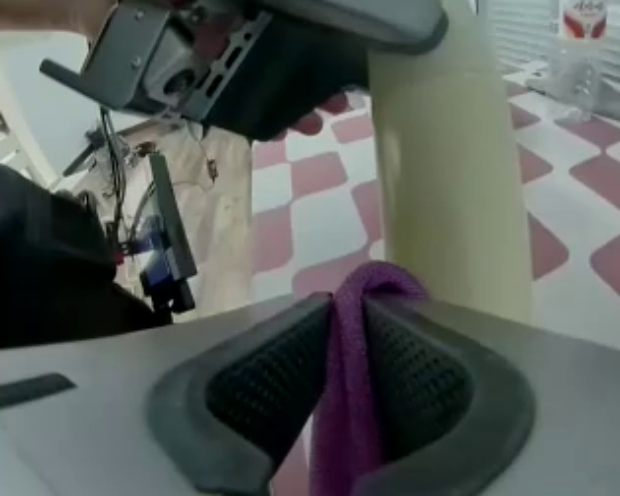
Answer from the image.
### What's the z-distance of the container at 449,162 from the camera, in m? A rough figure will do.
I'd say 0.09 metres.

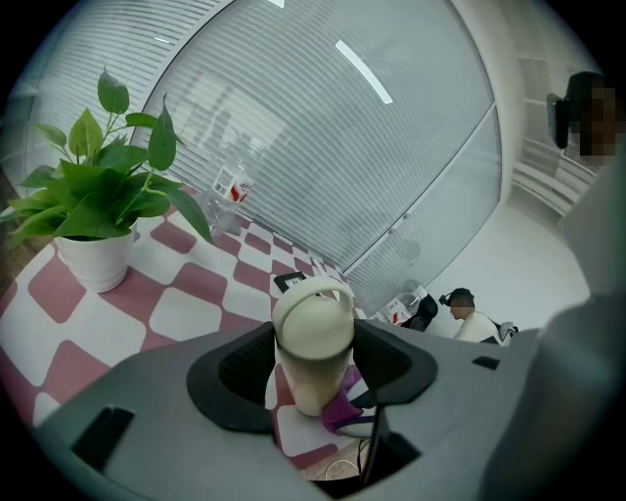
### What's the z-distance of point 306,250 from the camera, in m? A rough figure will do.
I'd say 0.64 metres.

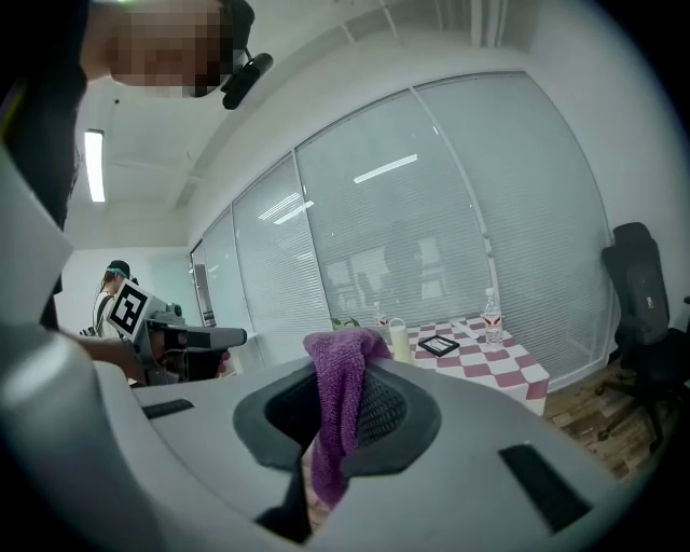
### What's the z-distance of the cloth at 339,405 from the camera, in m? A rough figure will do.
I'd say 0.07 metres.

